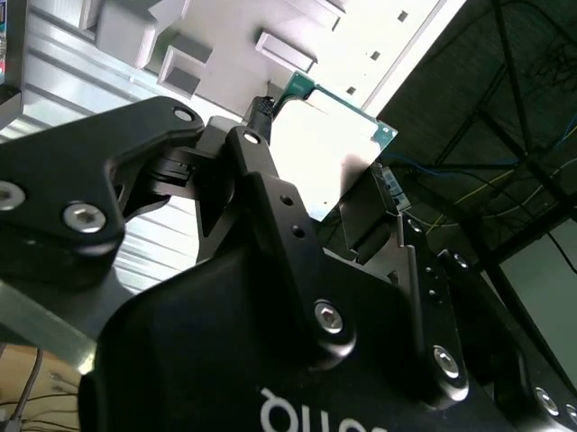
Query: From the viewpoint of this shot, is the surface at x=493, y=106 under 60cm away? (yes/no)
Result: No
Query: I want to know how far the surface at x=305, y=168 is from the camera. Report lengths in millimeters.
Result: 150mm
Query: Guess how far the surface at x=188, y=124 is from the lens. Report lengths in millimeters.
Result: 104mm
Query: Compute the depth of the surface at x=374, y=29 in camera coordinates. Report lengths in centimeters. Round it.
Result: 33cm
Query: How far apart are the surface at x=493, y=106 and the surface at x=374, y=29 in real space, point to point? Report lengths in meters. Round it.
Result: 1.08m
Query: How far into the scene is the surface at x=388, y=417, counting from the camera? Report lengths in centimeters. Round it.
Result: 7cm
